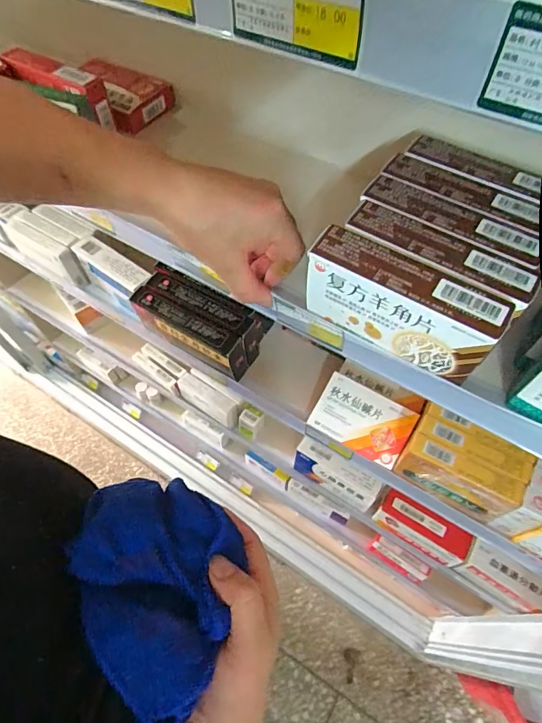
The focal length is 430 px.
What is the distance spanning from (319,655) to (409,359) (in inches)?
40.18

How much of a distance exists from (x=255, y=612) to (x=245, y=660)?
1.05 inches

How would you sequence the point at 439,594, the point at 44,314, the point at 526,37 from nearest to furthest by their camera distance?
the point at 526,37 < the point at 439,594 < the point at 44,314

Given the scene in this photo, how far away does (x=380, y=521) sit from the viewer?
2.207 feet

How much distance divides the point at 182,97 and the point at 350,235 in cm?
38.5

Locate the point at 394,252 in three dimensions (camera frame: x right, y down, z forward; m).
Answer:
(0.087, -0.076, 0.299)

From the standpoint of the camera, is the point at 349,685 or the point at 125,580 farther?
the point at 349,685

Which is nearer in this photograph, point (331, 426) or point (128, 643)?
point (128, 643)

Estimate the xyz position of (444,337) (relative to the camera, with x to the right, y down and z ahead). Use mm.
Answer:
(117, -16, 287)

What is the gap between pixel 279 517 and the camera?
113.5 cm

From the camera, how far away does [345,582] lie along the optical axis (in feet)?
3.50

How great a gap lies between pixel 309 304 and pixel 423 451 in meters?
0.21

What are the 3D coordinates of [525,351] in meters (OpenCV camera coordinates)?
(0.195, -0.007, 0.326)

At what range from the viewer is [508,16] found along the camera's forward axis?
0.15 metres

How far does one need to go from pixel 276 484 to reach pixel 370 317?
69.2cm

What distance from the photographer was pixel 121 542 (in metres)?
0.27

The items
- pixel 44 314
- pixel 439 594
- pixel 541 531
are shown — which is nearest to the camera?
pixel 541 531

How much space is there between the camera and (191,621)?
262mm

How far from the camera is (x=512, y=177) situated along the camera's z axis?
0.34 meters

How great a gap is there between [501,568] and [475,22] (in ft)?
2.16

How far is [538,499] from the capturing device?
41.8 centimetres

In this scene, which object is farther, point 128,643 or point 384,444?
point 384,444

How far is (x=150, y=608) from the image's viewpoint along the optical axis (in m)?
0.26
